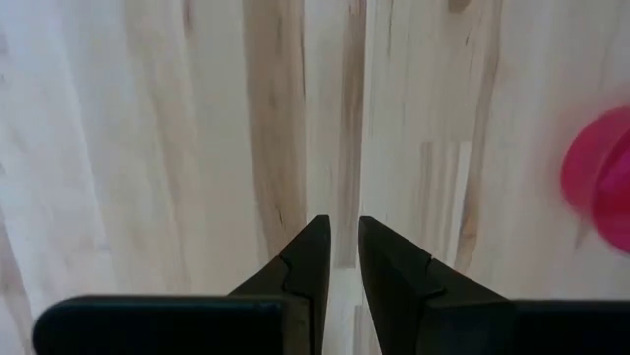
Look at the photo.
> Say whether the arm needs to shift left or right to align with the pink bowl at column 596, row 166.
Right.
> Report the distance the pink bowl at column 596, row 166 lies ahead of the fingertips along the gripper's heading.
0.123 m.
